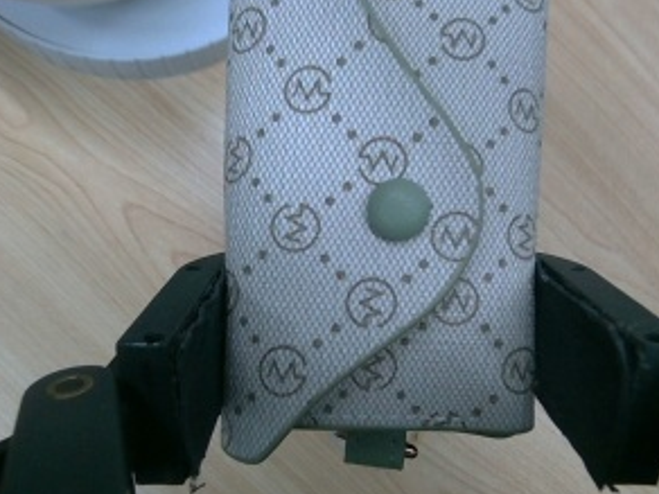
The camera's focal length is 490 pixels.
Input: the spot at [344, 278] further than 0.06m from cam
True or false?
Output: True
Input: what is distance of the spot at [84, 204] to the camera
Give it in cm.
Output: Roughly 20.4cm
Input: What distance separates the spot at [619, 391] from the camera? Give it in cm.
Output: Roughly 6.6cm
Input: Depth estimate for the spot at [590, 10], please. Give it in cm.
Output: Roughly 23.1cm
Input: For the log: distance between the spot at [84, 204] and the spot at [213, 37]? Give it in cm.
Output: Roughly 8.7cm
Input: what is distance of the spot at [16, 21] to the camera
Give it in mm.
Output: Roughly 199mm
